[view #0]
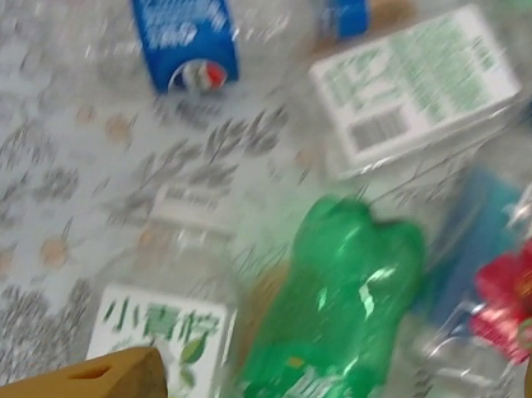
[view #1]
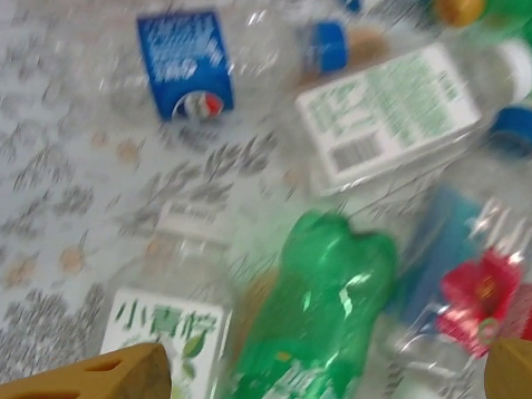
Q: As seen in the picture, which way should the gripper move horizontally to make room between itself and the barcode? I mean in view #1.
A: Left
